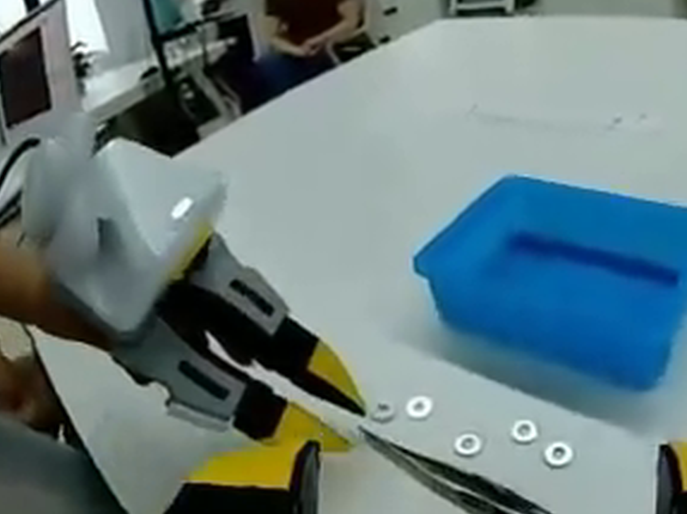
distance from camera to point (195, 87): 228.0 cm
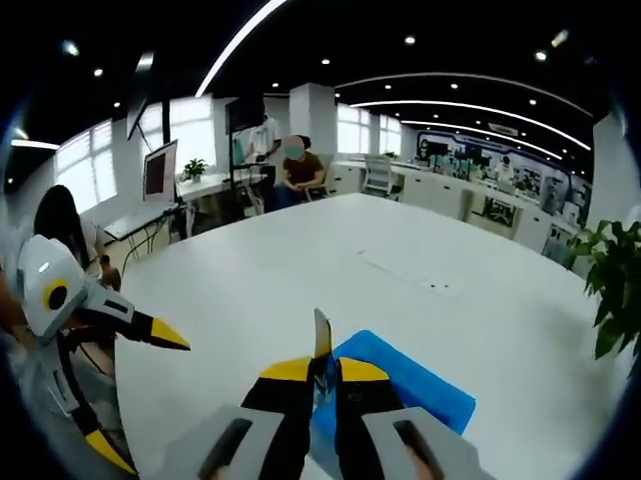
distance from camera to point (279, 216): 78.9 cm
